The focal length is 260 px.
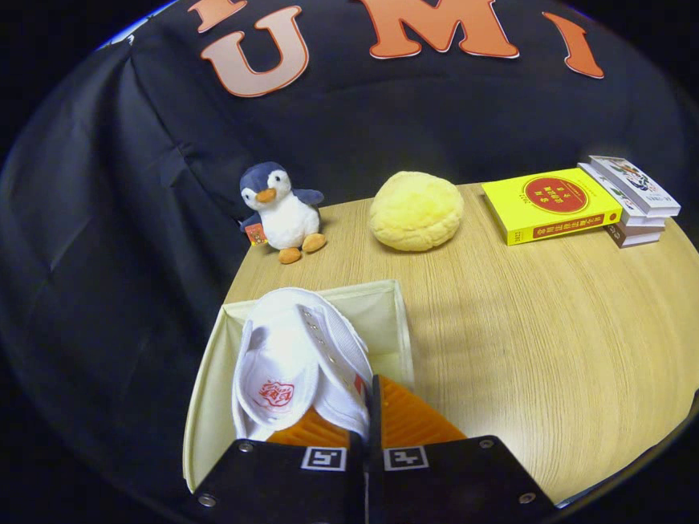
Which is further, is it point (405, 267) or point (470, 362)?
point (405, 267)

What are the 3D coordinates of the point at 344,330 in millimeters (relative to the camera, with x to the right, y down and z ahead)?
(-3, 47, 153)

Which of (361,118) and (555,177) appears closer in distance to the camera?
(555,177)

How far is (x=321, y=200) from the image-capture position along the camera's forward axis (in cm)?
51.0

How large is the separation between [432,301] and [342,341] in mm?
266

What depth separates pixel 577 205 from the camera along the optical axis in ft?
1.11

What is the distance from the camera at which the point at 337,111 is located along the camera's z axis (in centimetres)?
55.4

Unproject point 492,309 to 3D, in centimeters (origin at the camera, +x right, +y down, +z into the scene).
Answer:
(20.5, 7.7, 33.5)

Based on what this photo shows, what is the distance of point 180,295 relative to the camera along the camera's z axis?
0.84 metres

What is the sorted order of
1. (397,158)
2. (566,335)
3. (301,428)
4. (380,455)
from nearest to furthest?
(380,455)
(301,428)
(566,335)
(397,158)

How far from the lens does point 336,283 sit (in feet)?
1.53

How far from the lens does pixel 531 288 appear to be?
1.090 ft

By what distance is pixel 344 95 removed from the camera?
51.4 cm

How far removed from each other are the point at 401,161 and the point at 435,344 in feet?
1.73

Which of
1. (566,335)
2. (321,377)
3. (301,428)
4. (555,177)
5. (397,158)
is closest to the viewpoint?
(301,428)

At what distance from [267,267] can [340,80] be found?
53.5 centimetres

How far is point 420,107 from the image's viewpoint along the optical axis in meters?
0.50

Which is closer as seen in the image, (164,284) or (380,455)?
(380,455)

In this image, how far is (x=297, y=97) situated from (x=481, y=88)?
44.4 cm

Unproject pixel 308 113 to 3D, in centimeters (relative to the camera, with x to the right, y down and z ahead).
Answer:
(-11.0, -43.6, 56.8)

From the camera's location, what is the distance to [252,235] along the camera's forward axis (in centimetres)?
53.6

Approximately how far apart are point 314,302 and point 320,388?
2.53 inches

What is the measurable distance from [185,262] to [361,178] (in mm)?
684
